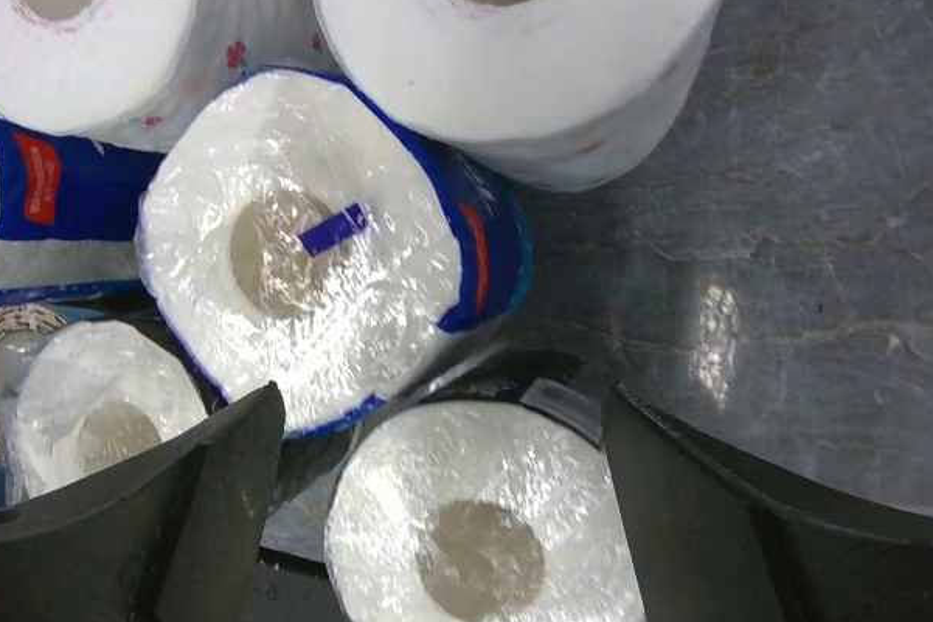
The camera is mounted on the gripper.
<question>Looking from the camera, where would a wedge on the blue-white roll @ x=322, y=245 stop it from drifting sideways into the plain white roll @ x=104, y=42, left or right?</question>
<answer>left</answer>
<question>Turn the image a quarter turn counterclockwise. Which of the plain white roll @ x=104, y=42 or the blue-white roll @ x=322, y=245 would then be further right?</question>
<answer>the blue-white roll</answer>
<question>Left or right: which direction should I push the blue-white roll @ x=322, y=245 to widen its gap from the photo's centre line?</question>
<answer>left</answer>
